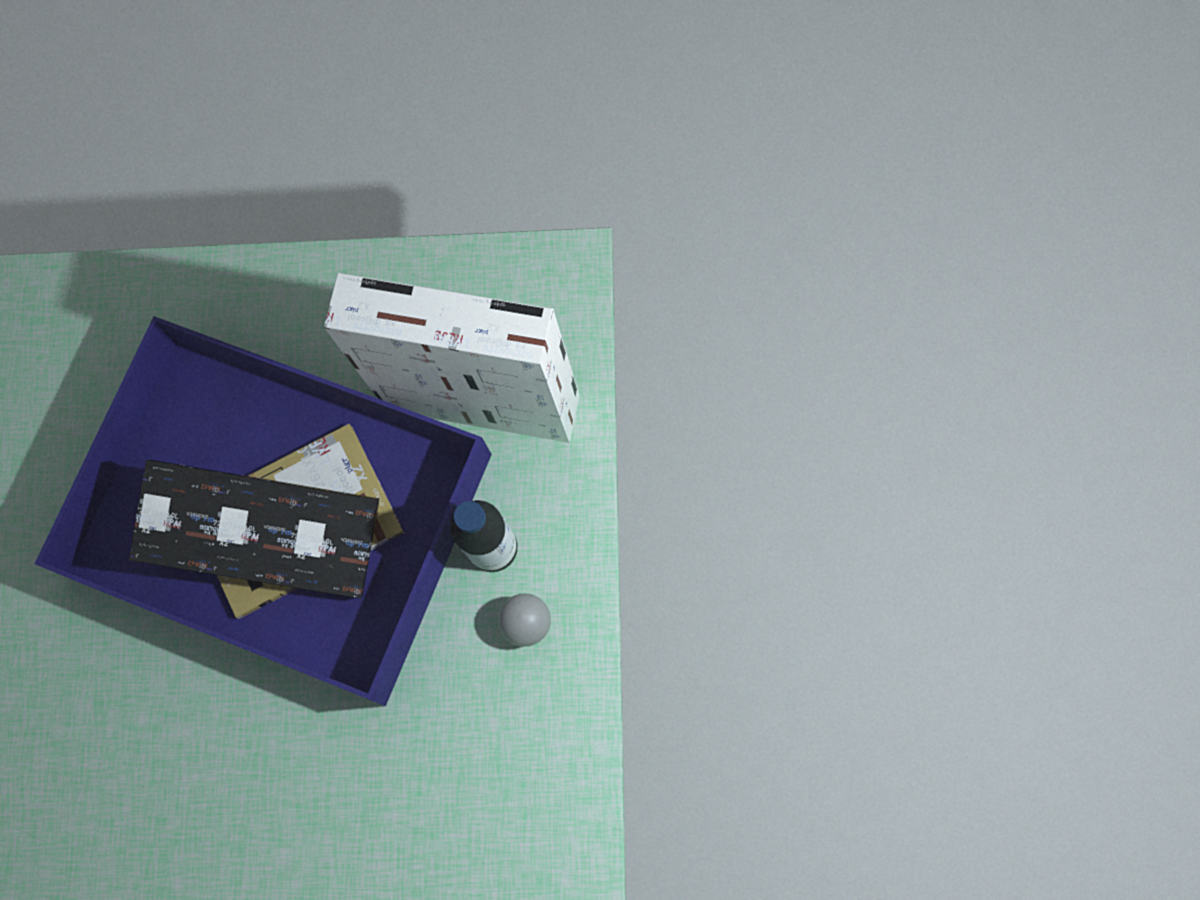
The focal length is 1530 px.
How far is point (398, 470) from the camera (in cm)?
171.3
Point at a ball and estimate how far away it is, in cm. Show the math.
Pixel: (524, 619)
Opposite edges: (524, 593), (524, 646)
Size in the image = 646 - 593 = 53 px
Physical size ≈ 5.6 cm
Distance = focal length * physical size / size in the image = 1530 * 5.6 / 53 = 161.7 cm
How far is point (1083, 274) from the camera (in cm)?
241.0
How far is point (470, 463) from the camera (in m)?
1.63
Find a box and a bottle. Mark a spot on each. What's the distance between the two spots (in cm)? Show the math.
Box: at (254, 529), depth ≈ 164.4 cm
Bottle: at (483, 535), depth ≈ 154.7 cm
Difference in the image plane ≈ 25.3 cm
Depth difference = 164.4 - 154.7 = 9.7 cm
Distance = sqrt(difference in the image plane^2 + depth difference^2) = sqrt(25.3^2 + 9.7^2) = 27.1 cm
